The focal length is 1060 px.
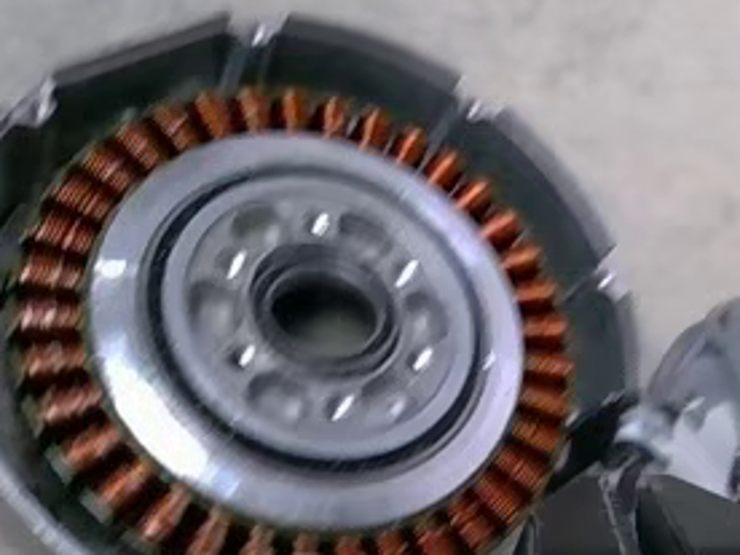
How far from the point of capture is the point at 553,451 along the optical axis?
0.479 ft

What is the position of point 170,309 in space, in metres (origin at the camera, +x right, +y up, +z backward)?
(-0.024, -0.004, -0.134)

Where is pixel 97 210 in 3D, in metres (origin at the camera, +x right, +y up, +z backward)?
(-0.034, 0.008, -0.139)

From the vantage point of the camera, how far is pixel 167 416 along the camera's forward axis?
5.05 inches

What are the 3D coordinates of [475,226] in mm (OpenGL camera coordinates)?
(16, 7, -156)

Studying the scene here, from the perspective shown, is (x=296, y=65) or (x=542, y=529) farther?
(x=296, y=65)

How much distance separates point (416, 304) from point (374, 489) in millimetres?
28

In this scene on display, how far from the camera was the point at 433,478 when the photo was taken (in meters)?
0.136

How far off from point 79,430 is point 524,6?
13.3 cm

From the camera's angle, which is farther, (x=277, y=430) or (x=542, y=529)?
(x=277, y=430)

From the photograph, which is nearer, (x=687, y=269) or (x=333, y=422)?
(x=333, y=422)

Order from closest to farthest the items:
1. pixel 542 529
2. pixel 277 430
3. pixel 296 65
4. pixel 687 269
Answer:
1. pixel 542 529
2. pixel 277 430
3. pixel 296 65
4. pixel 687 269

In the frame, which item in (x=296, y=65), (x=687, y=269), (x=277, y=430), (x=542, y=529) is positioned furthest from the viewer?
(x=687, y=269)

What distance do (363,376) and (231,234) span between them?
0.025 metres

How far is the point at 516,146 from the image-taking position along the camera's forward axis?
0.541 ft

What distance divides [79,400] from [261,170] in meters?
0.041

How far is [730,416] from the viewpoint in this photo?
6.06 inches

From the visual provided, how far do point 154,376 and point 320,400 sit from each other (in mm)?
20

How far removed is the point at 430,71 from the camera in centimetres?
16.3

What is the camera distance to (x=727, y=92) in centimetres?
23.0

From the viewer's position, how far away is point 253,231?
14.4 cm

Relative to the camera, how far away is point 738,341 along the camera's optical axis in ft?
0.532

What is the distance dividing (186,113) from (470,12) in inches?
3.14
